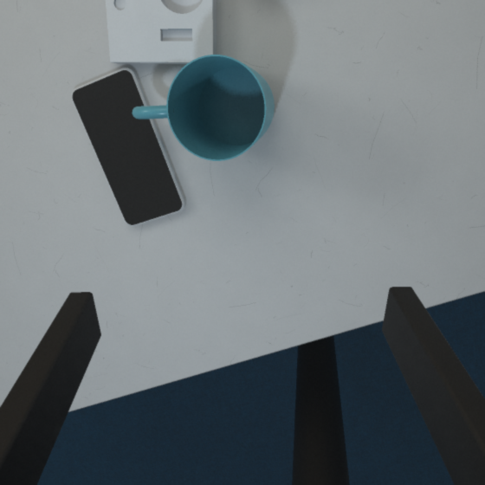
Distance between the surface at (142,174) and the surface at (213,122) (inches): 3.5 inches
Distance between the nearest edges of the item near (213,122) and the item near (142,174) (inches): 0.9 inches
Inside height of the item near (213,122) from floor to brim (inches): 3.6 inches
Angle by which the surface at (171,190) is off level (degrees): 0 degrees
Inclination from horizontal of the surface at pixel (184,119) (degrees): 90 degrees
